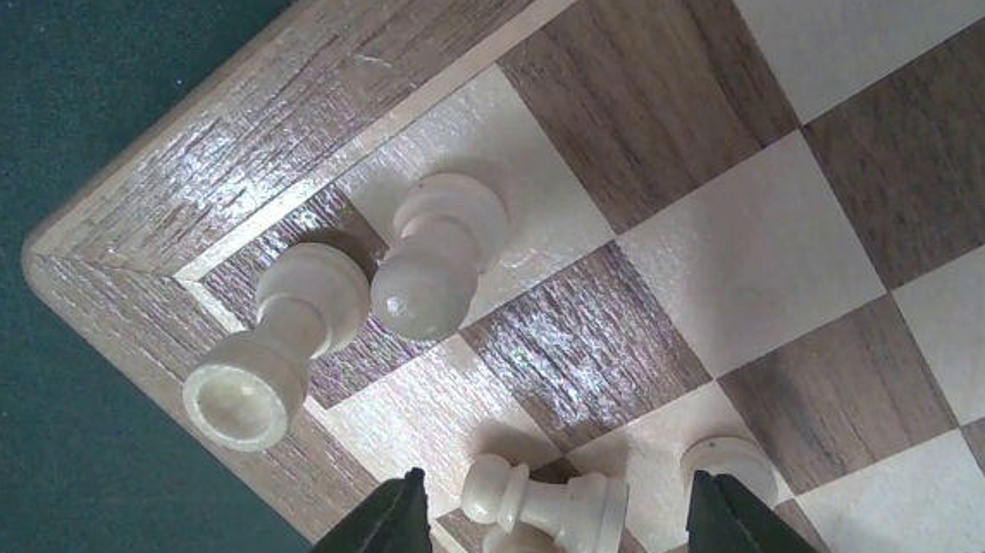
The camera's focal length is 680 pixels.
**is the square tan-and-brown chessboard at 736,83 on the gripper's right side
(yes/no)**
yes

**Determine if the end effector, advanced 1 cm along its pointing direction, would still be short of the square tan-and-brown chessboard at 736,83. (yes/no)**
yes

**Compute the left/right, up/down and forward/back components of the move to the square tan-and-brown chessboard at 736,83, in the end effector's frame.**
right by 2.3 cm, up by 5.6 cm, forward by 2.1 cm

